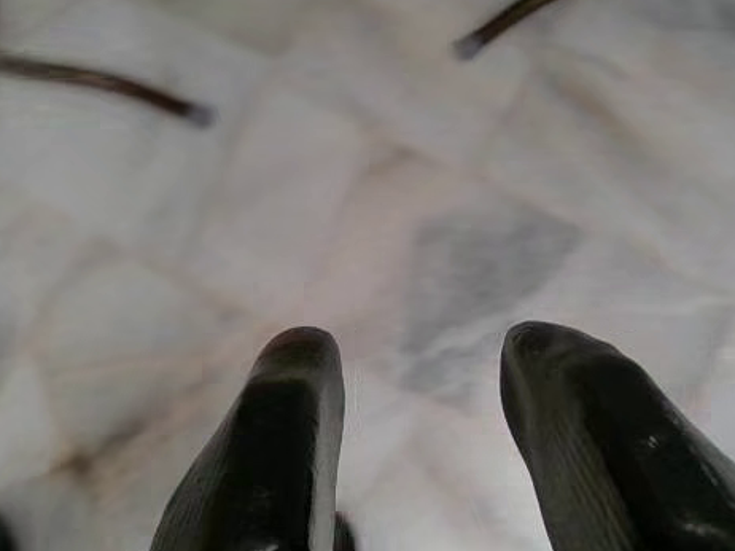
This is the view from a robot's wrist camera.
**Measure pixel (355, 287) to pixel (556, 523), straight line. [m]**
The distance of pixel (355, 287) from pixel (556, 523) is about 0.606 m.

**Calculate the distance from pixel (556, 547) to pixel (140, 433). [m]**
The 3D distance between pixel (556, 547) and pixel (140, 433) comes to 0.610 m.

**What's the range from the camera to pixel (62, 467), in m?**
From the lens, pixel (62, 467) is about 0.611 m away.

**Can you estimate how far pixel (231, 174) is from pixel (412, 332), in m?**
The segment joining pixel (412, 332) and pixel (231, 174) has a length of 0.287 m.

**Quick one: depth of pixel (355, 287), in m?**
Relative to the camera, pixel (355, 287) sits at a depth of 0.684 m.

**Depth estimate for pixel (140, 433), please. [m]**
The camera depth at pixel (140, 433) is 0.624 m.

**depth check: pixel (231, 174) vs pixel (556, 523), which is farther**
Ranking pixel (231, 174) and pixel (556, 523) by depth, the farther comes out as pixel (231, 174).

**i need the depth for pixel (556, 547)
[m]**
Relative to the camera, pixel (556, 547) sits at a depth of 0.079 m.

